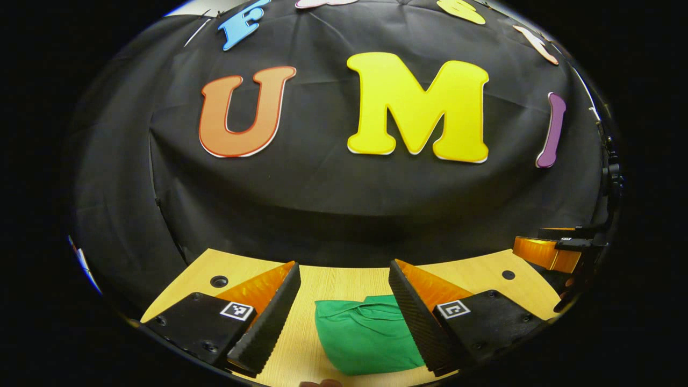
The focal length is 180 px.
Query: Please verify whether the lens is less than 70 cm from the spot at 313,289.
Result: yes
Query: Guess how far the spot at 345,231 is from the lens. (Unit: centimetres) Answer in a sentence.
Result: The range from the camera to the spot at 345,231 is 41.3 cm.
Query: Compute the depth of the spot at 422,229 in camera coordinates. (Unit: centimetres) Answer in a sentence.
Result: The range from the camera to the spot at 422,229 is 40.8 cm.
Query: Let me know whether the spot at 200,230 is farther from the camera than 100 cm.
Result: no
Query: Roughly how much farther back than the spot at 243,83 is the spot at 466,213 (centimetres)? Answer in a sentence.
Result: In this image, the spot at 466,213 is behind the spot at 243,83 by roughly 11.6 cm.
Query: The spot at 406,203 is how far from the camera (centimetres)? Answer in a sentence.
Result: From the viewpoint of this photo, the spot at 406,203 is 38.2 cm away.
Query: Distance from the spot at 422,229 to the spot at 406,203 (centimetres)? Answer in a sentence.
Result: The direct distance between the spot at 406,203 and the spot at 422,229 works out to 10.3 cm.
